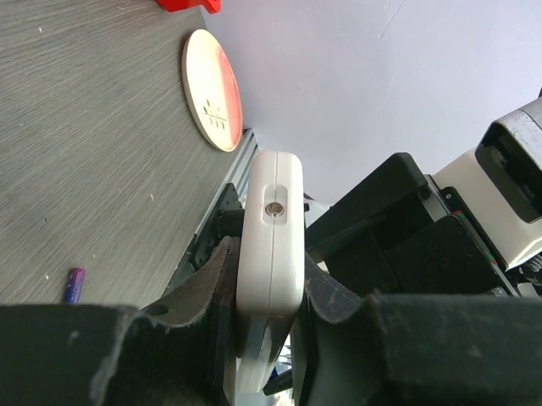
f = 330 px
**Question:** Estimate depth: the spot at pixel column 489, row 331. Use a full sentence.
**Answer:** The image puts the spot at pixel column 489, row 331 at a depth of 32 millimetres.

**Question:** please estimate depth for the spot at pixel column 461, row 178
Use a full sentence.
**Answer:** The distance between the camera and the spot at pixel column 461, row 178 comes out to 165 millimetres.

**Question:** Does the spot at pixel column 476, row 218 lie farther from the camera than the spot at pixel column 35, row 301?
**Answer:** Nope

**Question:** Is the spot at pixel column 258, row 259 more than 50 millimetres from where the picture was taken?
**Answer:** Yep

**Question:** How far does the camera sit from the spot at pixel column 236, row 30? Use a full sentence.
**Answer:** In this image, the depth of the spot at pixel column 236, row 30 is roughly 643 millimetres.

**Question:** What's the distance from my viewpoint to the spot at pixel column 318, row 290? Use a full sentence.
**Answer:** The depth at the spot at pixel column 318, row 290 is 90 millimetres.

